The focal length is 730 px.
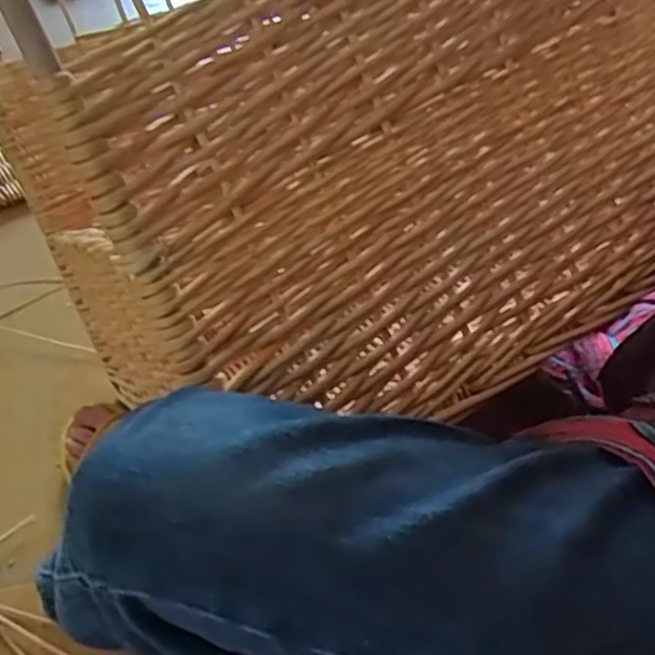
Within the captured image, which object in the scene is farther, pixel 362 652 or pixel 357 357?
pixel 357 357

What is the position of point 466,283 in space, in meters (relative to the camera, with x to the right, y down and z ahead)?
(0.097, -0.031, 0.508)

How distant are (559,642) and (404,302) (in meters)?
0.248

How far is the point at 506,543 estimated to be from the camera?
0.970 ft

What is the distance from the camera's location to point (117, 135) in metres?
0.387

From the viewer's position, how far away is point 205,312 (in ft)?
1.384

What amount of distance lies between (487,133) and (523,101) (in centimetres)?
3.9

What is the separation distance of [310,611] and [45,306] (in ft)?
2.476

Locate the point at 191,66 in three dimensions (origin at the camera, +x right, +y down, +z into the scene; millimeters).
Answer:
(-76, -145, 402)

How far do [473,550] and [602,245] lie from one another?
34.7 cm

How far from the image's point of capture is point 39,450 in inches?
31.49

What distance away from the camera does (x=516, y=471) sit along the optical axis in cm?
32.2

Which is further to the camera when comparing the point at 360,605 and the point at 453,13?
the point at 453,13

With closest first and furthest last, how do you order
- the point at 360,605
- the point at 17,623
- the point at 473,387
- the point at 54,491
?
the point at 360,605, the point at 473,387, the point at 17,623, the point at 54,491

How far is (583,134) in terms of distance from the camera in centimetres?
54.0

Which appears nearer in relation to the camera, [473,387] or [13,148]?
[473,387]

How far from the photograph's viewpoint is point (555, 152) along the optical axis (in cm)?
52.8

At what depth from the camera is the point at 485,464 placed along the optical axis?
33.5cm

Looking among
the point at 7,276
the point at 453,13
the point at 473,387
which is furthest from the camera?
the point at 7,276

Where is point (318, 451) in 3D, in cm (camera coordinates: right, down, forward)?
(-0.3, 5.0, 29.6)

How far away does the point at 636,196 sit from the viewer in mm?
571

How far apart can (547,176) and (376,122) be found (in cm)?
14.7
